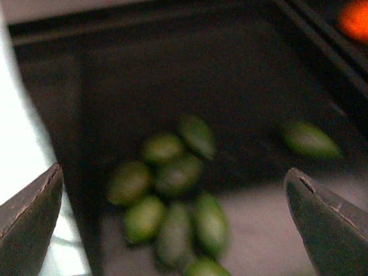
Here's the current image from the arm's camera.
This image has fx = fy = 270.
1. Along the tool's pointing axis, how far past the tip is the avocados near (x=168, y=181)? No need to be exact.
28 centimeters
